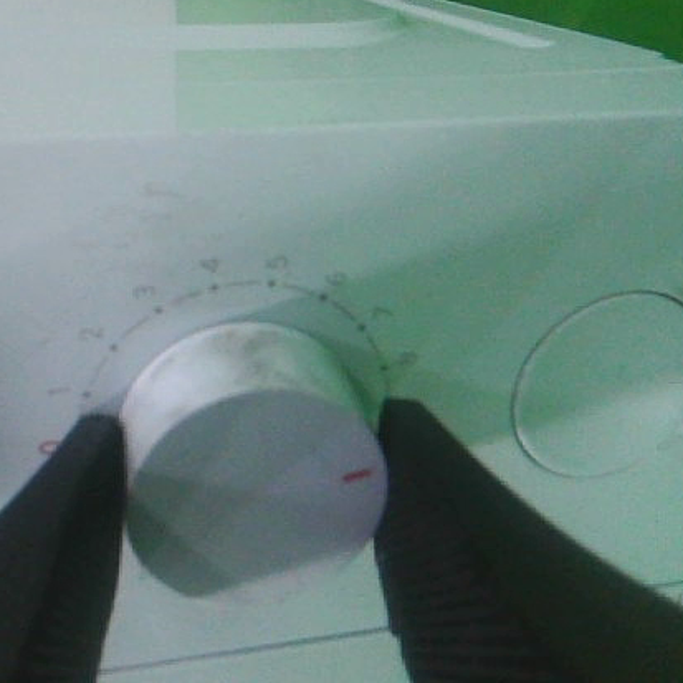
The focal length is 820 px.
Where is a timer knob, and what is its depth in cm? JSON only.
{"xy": [258, 467], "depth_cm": 10.9}
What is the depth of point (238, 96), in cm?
12.5
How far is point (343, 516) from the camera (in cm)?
11.3
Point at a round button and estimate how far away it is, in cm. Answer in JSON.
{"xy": [612, 384], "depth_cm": 13.5}
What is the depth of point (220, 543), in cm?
11.3
